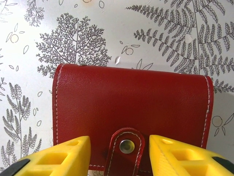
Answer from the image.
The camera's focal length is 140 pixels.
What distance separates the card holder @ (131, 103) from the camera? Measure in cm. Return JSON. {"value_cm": 9.0}
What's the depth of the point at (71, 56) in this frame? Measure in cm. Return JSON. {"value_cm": 11.9}
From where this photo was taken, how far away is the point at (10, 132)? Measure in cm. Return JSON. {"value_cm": 12.3}
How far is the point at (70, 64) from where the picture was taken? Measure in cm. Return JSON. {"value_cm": 10.0}
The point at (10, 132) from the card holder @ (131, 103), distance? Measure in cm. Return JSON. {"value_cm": 11.2}
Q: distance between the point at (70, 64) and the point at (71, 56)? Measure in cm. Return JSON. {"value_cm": 2.1}
